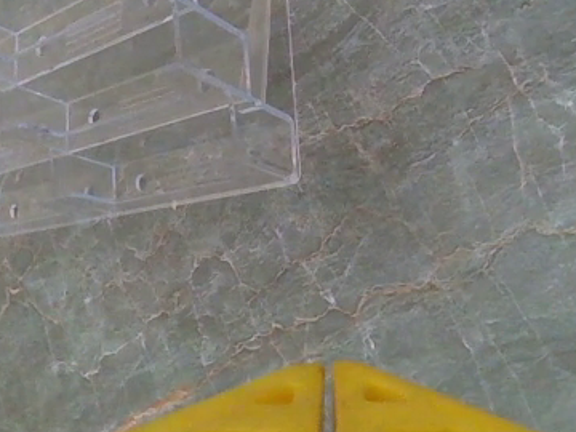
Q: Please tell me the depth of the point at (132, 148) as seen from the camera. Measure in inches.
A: About 10.6 inches from the camera.
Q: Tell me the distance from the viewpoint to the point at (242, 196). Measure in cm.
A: It's about 23.2 centimeters away.
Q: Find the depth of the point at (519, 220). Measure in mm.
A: Roughly 169 millimeters from the viewpoint.
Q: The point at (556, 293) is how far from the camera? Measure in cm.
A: About 16.3 centimeters from the camera.
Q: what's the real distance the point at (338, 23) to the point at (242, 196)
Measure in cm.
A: roughly 7.1 centimeters
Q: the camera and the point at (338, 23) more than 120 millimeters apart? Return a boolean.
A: true
